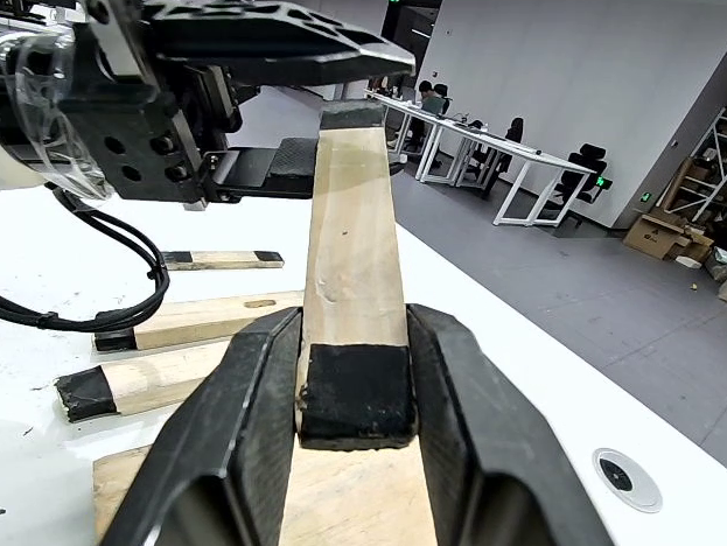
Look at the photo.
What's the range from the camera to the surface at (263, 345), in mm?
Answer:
Approximately 70 millimeters.
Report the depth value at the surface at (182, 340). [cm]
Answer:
I'd say 28.5 centimeters.
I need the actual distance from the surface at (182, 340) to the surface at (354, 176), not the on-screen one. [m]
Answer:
Around 0.233 meters.
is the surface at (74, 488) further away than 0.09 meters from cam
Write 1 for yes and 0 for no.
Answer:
1
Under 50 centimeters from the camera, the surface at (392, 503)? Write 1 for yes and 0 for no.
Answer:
1
